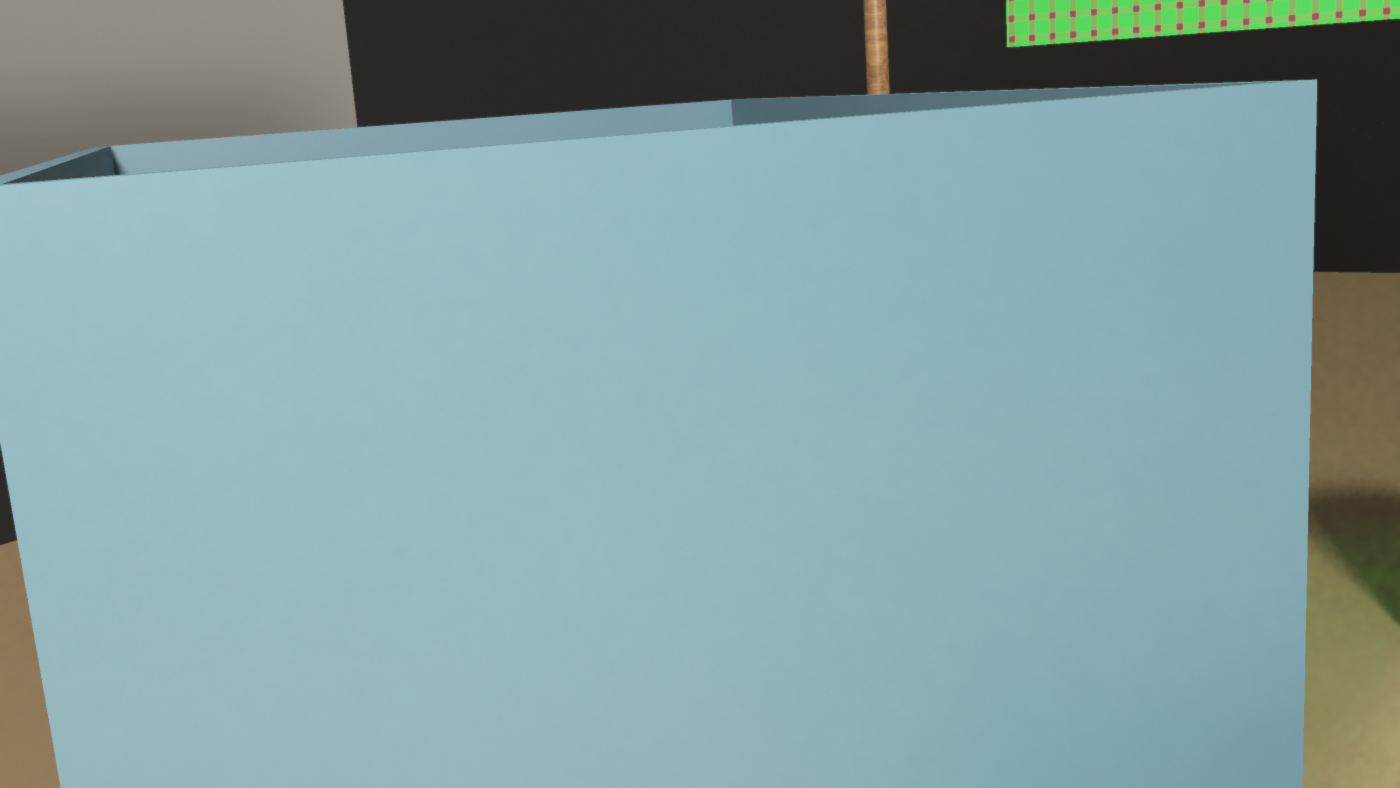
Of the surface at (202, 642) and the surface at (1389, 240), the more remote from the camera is the surface at (1389, 240).
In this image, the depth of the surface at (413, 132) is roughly 26.3 in.
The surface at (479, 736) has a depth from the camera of 12.2 in.
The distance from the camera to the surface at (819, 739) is 13.3 in.
